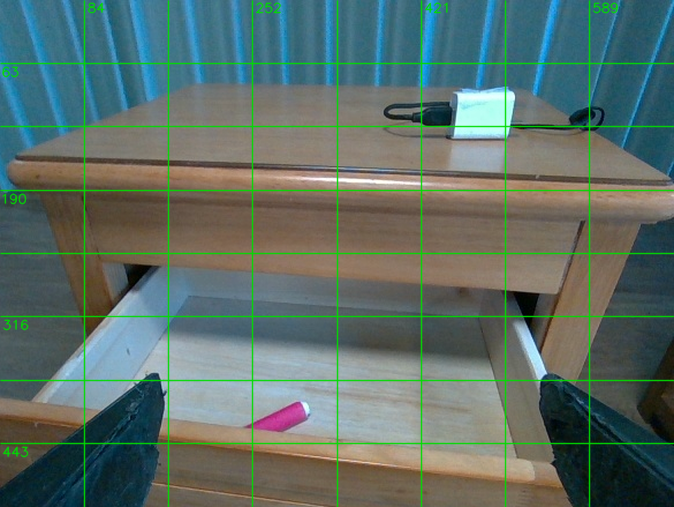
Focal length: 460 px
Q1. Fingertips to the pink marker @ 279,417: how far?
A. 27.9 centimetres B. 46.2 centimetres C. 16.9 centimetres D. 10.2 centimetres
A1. A. 27.9 centimetres

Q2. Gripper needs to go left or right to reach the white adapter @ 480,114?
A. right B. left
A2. A. right

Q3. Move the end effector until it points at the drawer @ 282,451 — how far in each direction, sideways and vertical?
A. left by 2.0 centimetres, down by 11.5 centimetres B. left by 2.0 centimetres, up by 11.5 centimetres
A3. A. left by 2.0 centimetres, down by 11.5 centimetres

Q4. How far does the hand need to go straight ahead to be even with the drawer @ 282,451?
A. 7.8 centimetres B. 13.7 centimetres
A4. A. 7.8 centimetres

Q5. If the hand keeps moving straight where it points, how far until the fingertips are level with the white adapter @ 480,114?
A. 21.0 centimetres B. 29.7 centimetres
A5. B. 29.7 centimetres

